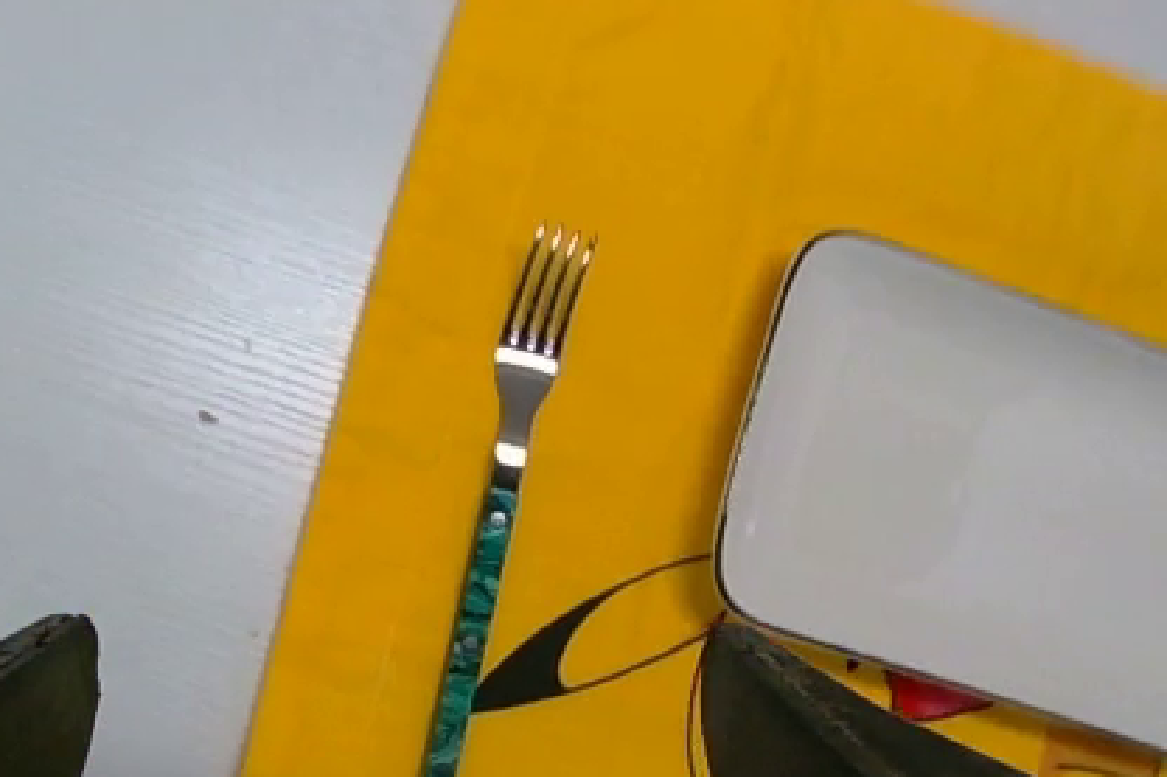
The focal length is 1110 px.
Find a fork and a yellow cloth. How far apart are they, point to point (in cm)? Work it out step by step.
Fork: at (525, 357), depth ≈ 41.6 cm
Yellow cloth: at (669, 82), depth ≈ 43.2 cm
Offset across the image ≈ 12.5 cm
Depth offset = 43.2 - 41.6 = 1.6 cm
Straight-line distance = sqrt(offset across the image^2 + depth offset^2) = sqrt(12.5^2 + 1.6^2) = 12.6 cm
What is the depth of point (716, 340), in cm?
43.1
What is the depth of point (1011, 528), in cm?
43.0
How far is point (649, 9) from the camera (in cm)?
43.2
